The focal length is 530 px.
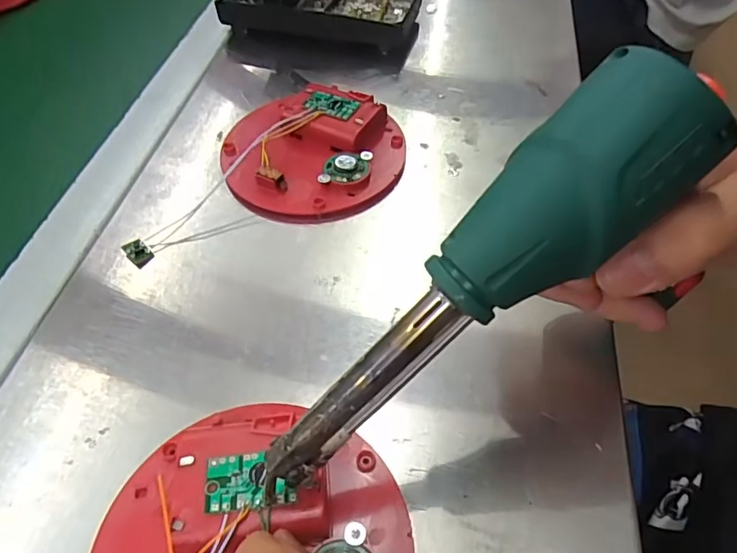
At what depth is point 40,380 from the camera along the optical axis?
26.0 centimetres

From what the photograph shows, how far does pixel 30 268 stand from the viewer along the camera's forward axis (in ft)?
1.002

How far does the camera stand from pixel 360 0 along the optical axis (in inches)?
18.12

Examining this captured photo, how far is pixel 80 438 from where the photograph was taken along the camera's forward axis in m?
0.240

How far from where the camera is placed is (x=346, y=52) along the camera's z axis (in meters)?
0.454

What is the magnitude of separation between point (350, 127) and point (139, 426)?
0.712 feet

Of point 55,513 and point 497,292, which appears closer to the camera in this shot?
point 497,292

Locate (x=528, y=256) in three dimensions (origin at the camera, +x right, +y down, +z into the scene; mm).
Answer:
(44, -5, 146)

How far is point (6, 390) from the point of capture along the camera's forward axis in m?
0.256

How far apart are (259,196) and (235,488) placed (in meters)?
0.182

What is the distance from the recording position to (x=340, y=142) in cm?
34.9

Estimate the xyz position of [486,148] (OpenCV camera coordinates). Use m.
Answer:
(0.081, -0.087, 0.361)

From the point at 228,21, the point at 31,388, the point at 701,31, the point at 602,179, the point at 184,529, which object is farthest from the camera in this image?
the point at 701,31

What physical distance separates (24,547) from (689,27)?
0.975 meters

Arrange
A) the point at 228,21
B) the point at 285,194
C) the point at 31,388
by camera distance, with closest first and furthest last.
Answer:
the point at 31,388
the point at 285,194
the point at 228,21

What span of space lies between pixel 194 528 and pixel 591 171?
181mm

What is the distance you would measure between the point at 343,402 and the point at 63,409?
0.525ft

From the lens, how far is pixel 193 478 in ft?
0.673

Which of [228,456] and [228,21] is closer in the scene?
[228,456]

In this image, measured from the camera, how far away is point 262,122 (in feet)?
1.233

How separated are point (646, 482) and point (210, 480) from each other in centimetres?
26.1

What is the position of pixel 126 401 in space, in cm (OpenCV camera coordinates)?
(-11.5, 5.9, 25.0)
